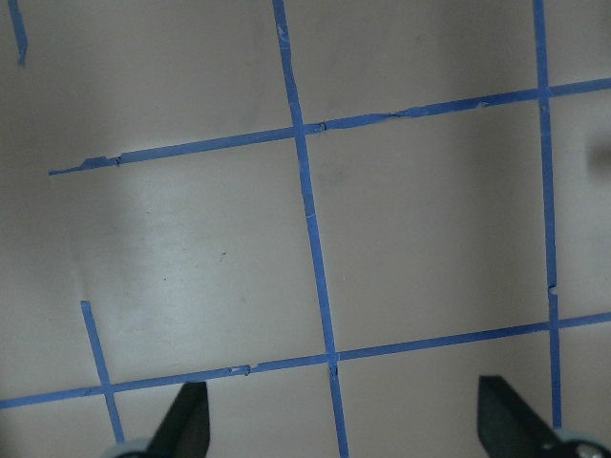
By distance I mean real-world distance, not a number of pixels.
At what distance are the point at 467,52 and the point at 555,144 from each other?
127 mm

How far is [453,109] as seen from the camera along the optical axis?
1.412 ft

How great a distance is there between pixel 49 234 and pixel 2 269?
65 millimetres

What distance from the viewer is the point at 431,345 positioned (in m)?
0.478

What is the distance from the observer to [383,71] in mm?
423

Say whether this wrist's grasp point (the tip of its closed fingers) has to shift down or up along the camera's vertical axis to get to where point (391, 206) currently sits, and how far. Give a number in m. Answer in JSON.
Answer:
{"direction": "up", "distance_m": 0.080}

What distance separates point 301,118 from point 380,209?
0.120m

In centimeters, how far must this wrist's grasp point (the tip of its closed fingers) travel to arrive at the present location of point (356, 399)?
35.7

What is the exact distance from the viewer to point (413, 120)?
432 mm

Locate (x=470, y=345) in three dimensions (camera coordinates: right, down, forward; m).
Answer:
(0.175, 0.126, 0.478)

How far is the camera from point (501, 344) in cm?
47.8

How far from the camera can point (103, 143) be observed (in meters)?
0.436

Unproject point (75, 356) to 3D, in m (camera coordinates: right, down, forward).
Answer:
(-0.250, 0.138, 0.478)

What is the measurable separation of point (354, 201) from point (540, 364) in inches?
10.77

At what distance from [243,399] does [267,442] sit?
5.9cm

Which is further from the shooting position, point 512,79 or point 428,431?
point 428,431

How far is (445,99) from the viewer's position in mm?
429

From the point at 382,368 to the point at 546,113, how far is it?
30.9 centimetres

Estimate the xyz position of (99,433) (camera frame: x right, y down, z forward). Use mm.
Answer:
(-233, 230, 496)

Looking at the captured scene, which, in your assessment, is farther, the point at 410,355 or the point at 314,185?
the point at 410,355

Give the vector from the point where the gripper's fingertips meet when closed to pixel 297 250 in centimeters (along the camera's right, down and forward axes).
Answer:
(-2.2, -3.6, 29.7)

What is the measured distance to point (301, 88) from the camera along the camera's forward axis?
0.426 m

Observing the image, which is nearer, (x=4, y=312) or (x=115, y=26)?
(x=115, y=26)

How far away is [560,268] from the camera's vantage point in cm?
46.1

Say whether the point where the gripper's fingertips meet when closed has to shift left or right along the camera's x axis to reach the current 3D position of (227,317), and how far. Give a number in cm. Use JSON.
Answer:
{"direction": "left", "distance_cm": 9.6}
